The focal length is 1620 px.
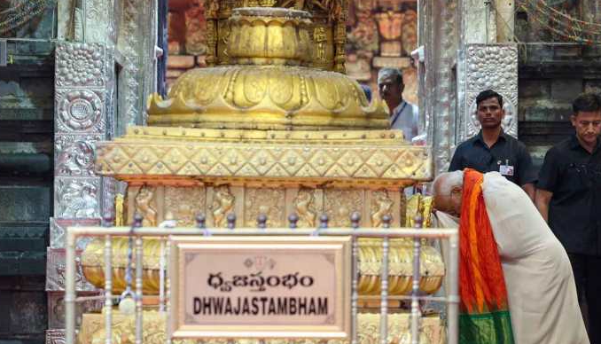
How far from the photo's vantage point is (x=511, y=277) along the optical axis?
6.65 m

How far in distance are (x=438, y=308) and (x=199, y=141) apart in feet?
17.5

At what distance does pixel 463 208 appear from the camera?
260 inches

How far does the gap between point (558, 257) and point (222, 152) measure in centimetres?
154

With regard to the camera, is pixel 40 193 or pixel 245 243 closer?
pixel 245 243

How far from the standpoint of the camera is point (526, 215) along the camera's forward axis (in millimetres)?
6573

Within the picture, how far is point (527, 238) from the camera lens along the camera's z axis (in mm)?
6584

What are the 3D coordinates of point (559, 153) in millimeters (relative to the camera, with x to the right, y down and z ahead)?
(1500, -105, 9378)

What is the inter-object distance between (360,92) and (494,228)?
0.79 m

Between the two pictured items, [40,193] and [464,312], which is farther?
[40,193]

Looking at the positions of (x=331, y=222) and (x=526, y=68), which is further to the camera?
(x=526, y=68)

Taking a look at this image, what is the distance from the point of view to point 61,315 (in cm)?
1165

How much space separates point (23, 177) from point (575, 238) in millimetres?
4642

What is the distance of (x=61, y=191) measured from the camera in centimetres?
1182

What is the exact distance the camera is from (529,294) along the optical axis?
6.62 meters

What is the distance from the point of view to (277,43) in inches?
263

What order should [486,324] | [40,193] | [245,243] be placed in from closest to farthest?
[245,243]
[486,324]
[40,193]

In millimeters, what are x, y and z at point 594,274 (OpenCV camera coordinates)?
(1676, 584, 9247)

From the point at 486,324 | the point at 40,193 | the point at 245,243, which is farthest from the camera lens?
the point at 40,193

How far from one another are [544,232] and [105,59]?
232 inches

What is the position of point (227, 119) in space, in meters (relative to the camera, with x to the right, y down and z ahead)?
(-0.29, -0.21, 6.41)

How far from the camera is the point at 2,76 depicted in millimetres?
12065

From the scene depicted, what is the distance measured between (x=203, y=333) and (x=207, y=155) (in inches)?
34.3
